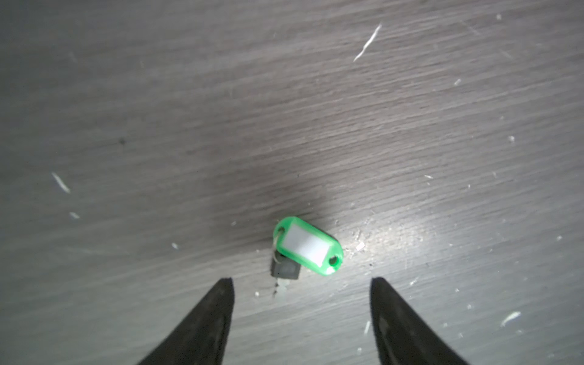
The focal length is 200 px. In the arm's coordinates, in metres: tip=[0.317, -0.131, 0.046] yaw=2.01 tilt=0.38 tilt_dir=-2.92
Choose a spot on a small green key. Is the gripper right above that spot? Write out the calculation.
Small green key: pixel (303, 242)
Going straight down, the gripper lands at: (293, 260)
Offset right in the image ≈ 0.006 m
Offset up in the image ≈ 0.009 m
Image right, in the arm's axes = (cos(yaw), sin(yaw)) = (cos(2.01), sin(2.01)) = (-0.425, 0.905)
Image up, in the arm's axes = (-sin(yaw), cos(yaw)) = (-0.905, -0.425)
Move = offset right × image right + offset up × image up = 0.006 × (-0.425, 0.905) + 0.009 × (-0.905, -0.425) = (-0.011, 0.002) m
New position = tip + move = (0.317, -0.131) + (-0.011, 0.002) = (0.306, -0.129) m
Length of the move = √((-0.011)² + 0.002²) = 0.011 m
Lined up (within 0.02 m)? 0.011 < 0.02, so yes
